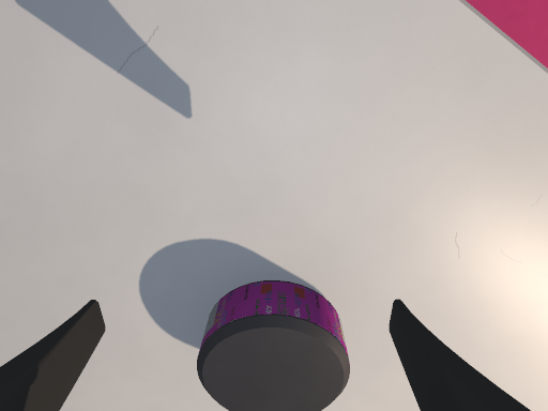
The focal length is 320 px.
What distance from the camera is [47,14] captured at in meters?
0.13

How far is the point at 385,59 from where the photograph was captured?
0.445 ft

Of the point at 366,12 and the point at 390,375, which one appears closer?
the point at 366,12

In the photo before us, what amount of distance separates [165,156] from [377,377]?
0.20 metres

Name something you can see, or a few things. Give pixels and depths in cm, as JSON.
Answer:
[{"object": "can", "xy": [273, 349], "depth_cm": 16.4}]

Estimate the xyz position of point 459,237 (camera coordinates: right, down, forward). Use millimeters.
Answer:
(100, 17, 172)

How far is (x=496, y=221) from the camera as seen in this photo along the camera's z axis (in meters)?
0.17

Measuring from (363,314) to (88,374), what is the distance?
19.9 centimetres

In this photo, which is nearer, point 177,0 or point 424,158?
point 177,0

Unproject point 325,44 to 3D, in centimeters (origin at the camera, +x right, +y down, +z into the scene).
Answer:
(2.2, -6.8, 13.4)

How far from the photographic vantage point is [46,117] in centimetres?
15.0

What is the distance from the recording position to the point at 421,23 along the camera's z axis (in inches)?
5.10

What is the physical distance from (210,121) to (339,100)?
60mm

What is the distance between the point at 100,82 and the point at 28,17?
3.5cm

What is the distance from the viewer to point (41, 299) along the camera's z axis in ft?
0.65

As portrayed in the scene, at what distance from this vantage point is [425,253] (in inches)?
6.98

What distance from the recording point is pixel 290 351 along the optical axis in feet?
0.54

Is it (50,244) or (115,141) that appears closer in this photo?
(115,141)
